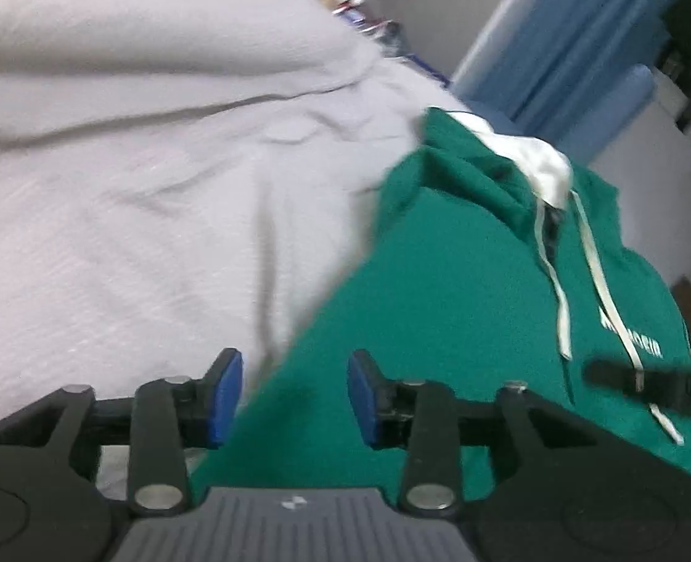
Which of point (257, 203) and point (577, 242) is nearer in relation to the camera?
point (257, 203)

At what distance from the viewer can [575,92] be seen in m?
1.864

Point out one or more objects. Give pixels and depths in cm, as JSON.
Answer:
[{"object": "pale grey bedspread", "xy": [50, 173], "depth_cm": 23.7}]

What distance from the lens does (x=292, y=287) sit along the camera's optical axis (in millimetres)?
287

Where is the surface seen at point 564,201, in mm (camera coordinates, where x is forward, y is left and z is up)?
(568, -295, 101)

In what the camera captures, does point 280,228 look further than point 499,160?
No

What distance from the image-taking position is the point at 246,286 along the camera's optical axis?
27.5cm

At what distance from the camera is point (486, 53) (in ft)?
4.728

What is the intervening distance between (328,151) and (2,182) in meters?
0.312

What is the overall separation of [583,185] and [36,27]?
644 mm

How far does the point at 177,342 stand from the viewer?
0.723ft

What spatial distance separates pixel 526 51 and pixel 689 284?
5.076 ft

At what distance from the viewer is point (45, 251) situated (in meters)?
0.201

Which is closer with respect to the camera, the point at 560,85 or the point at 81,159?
the point at 81,159

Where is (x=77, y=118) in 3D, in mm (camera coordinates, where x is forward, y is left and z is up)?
(264, 179, 109)

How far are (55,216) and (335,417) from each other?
183 mm

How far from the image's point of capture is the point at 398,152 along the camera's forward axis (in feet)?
1.740

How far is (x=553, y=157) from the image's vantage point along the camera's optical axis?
58.0 cm
